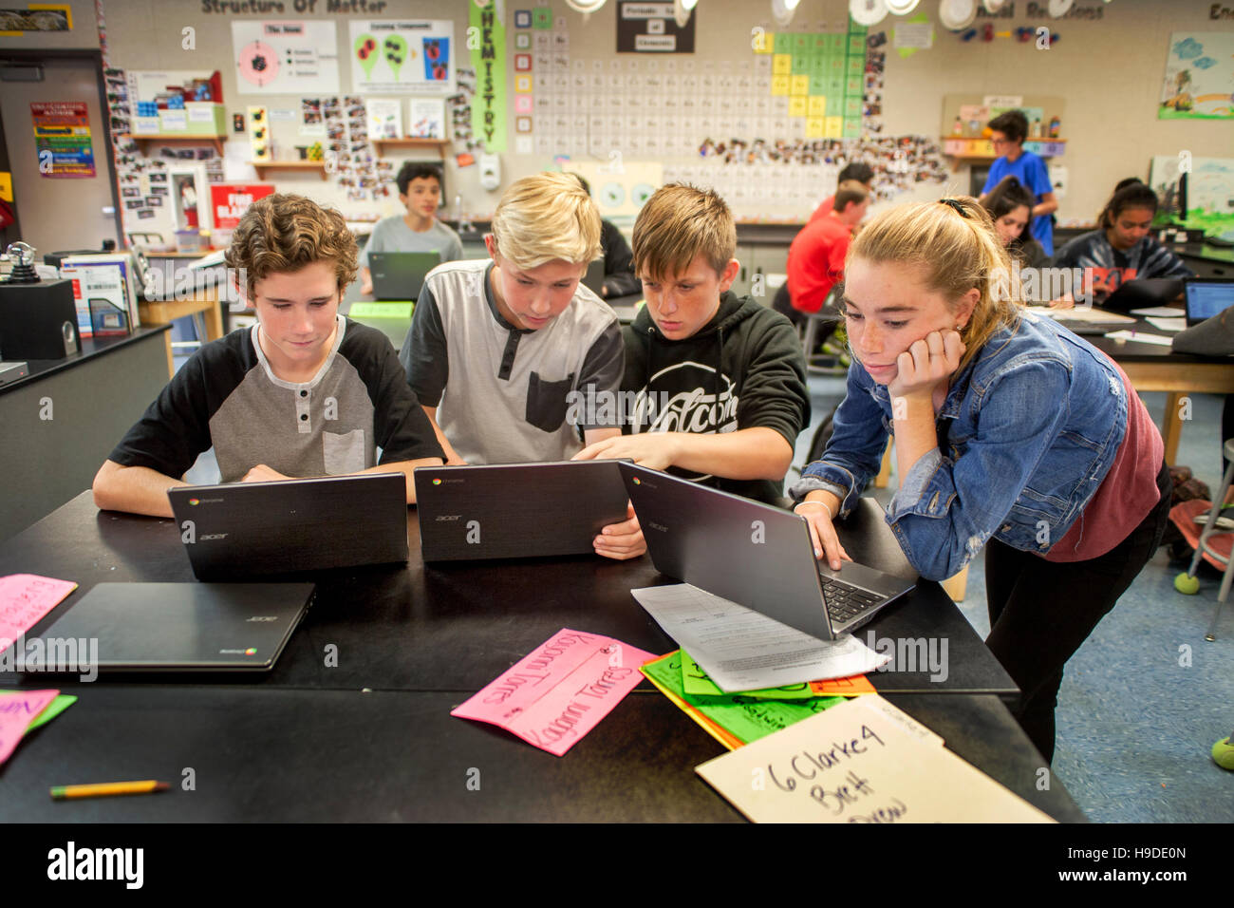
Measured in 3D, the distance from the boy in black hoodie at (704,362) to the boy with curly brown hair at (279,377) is 0.63 m.
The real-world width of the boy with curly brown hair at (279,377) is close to 0.47 m.
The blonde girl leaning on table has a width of 0.39 m.
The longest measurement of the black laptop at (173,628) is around 0.29 m.
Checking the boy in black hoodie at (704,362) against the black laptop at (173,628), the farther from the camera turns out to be the boy in black hoodie.
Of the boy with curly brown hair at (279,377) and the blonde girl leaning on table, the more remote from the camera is the boy with curly brown hair.
